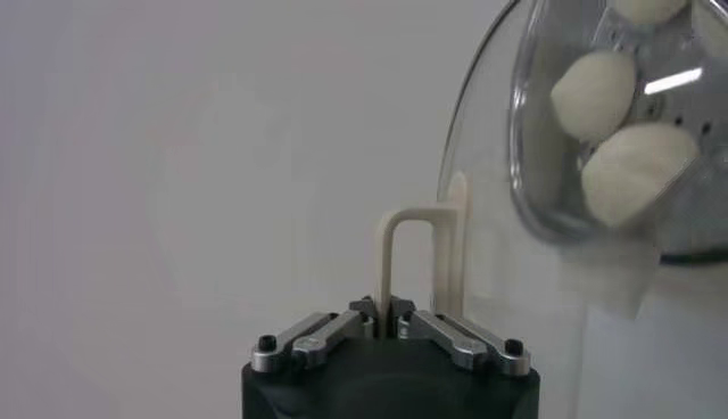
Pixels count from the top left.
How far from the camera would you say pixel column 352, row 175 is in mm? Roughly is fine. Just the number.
601
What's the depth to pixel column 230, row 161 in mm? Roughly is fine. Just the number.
598
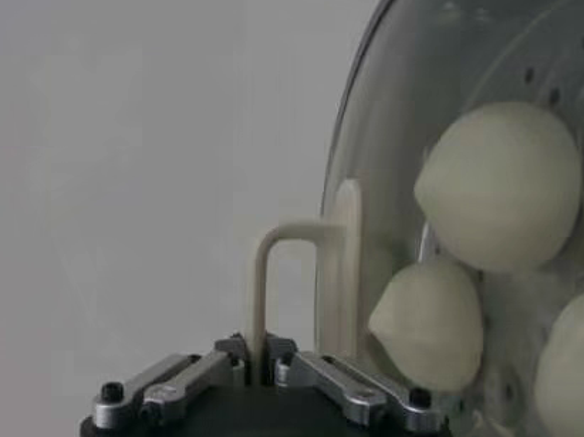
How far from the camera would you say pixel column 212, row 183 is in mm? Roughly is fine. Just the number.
515
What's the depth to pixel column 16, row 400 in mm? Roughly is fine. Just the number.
482
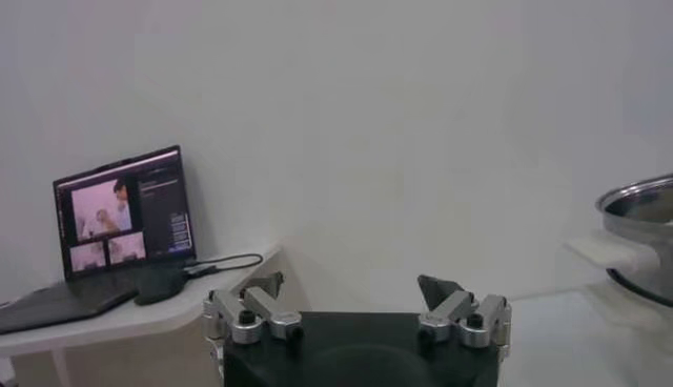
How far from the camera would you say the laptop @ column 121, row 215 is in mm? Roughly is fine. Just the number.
775
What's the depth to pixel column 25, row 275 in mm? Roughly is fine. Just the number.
884
